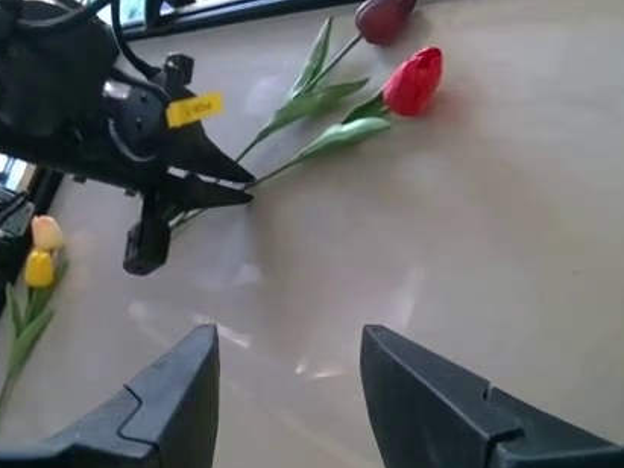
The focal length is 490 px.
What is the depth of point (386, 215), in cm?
33.8
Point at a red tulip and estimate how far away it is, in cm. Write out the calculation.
Position in the image: (412, 85)
Opposite edges: (396, 70), (435, 89)
Apparent size = √((435 - 396)² + (89 - 70)²) = 43 px
Actual size ≈ 2.9 cm
Distance from the camera = focal length · actual size / apparent size = 490 · 2.9 / 43 = 33.0 cm
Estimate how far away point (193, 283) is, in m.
0.451
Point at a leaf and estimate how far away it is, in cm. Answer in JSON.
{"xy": [321, 47], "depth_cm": 42.7}
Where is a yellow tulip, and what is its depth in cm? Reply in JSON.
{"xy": [40, 266], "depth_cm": 61.2}
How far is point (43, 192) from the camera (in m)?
0.730
